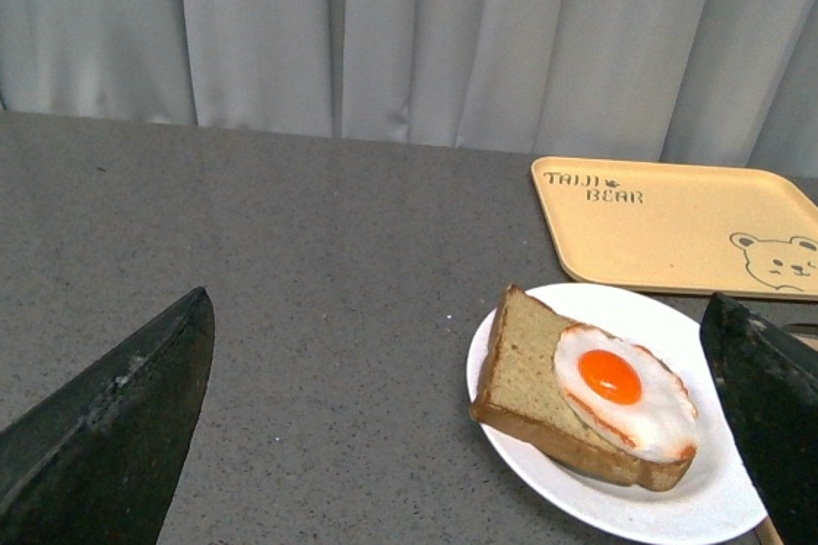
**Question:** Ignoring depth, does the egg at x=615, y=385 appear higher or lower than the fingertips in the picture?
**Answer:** The egg at x=615, y=385 is lower in the picture.

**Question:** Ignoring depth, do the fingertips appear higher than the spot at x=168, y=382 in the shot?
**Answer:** Yes.

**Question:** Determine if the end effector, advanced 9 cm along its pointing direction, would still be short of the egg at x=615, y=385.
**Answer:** yes

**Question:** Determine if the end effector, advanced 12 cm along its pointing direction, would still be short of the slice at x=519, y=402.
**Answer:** yes

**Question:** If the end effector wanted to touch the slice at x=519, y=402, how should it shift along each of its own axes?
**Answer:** Move the gripper 6.4 cm right, 21.9 cm down and 17.0 cm forward.

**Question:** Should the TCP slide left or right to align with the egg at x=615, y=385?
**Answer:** Right, I think.

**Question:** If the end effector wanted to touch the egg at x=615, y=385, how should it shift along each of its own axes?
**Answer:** The hand-frame displacement from the fingertips to the egg at x=615, y=385 is 13.0 cm right, 22.4 cm down and 18.8 cm forward.

